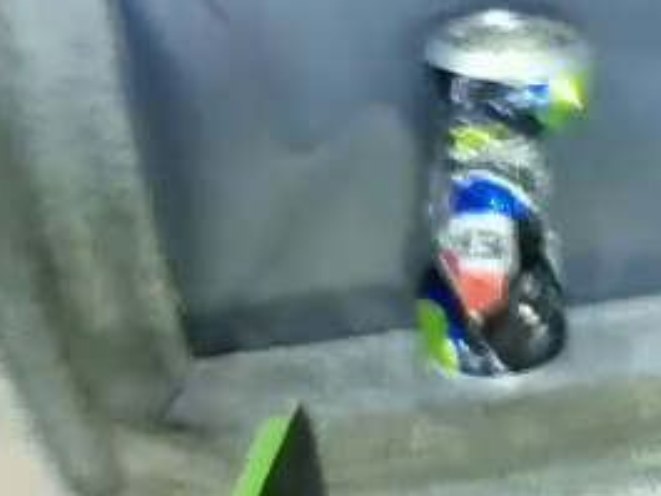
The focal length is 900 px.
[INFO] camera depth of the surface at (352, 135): 305 mm
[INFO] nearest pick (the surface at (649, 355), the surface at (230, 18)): The surface at (230, 18)
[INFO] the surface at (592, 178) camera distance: 305 mm
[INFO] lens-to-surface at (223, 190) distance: 317 mm
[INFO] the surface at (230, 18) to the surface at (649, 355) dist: 199 mm
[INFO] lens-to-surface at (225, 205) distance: 319 mm
